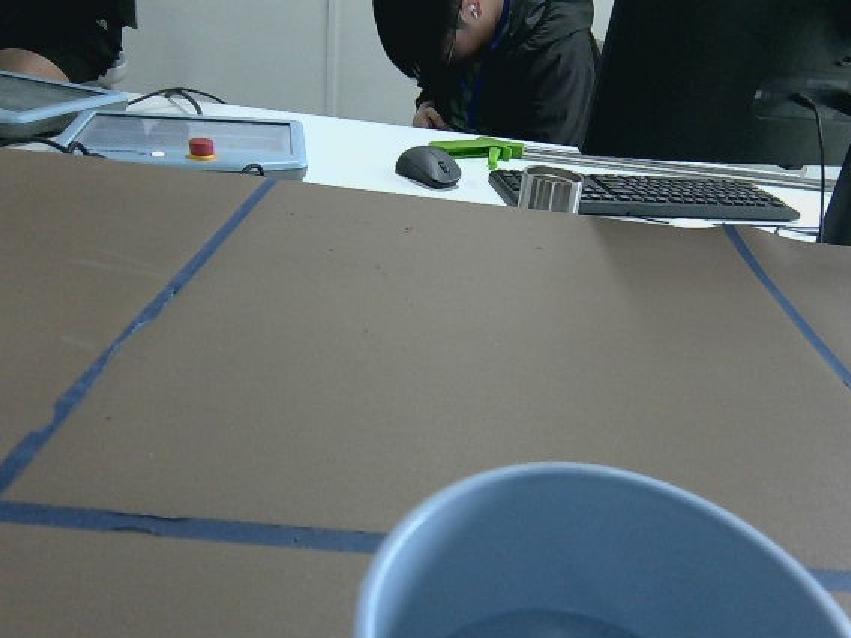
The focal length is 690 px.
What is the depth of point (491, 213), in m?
0.585
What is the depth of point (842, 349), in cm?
44.5
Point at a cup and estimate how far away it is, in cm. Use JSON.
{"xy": [559, 584], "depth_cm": 16.0}
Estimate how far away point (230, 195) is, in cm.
54.7
